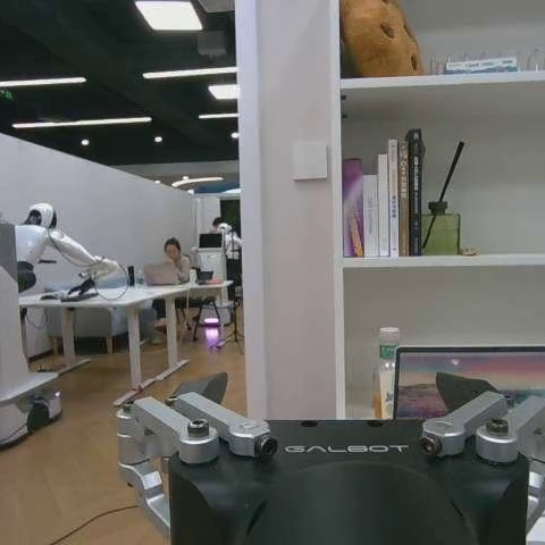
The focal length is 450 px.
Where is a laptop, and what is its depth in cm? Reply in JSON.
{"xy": [157, 273], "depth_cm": 456.1}
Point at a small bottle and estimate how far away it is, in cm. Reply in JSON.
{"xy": [384, 374], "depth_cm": 87.4}
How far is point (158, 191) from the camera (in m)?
5.591
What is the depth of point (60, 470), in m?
2.249
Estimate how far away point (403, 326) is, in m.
1.130
